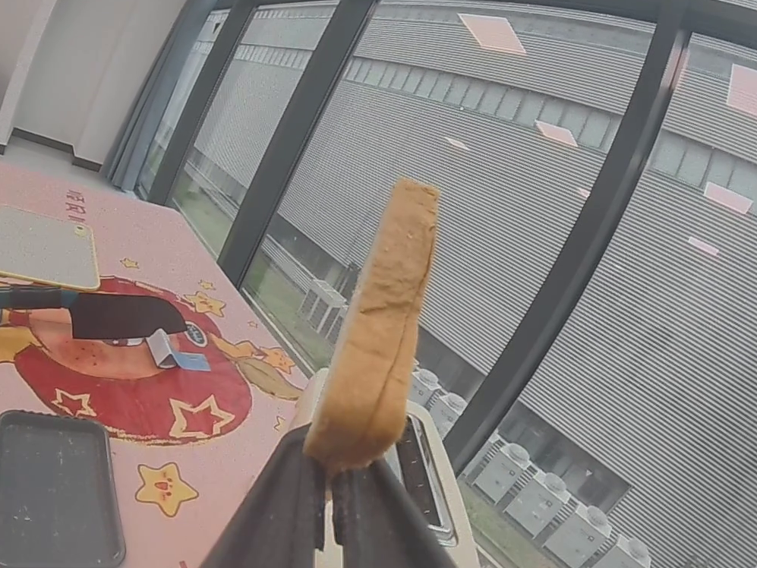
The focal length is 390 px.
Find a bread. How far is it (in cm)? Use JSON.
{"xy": [360, 412], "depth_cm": 6.6}
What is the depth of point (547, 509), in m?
0.837
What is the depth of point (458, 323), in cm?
119.6
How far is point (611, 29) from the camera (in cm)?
101.7
